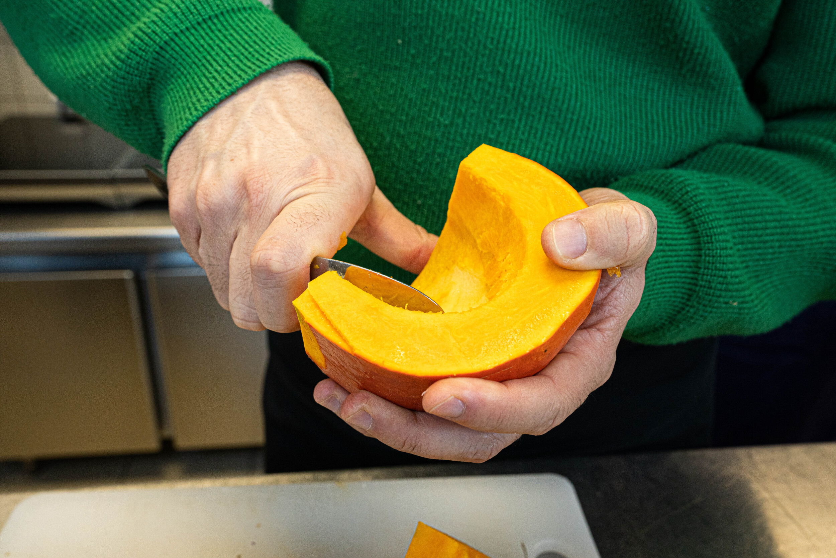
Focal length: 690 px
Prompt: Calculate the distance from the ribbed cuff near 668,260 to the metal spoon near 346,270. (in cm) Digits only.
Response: 19.7

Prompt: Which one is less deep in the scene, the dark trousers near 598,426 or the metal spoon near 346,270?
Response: metal spoon

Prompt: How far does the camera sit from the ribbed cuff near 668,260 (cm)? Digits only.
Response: 40.7

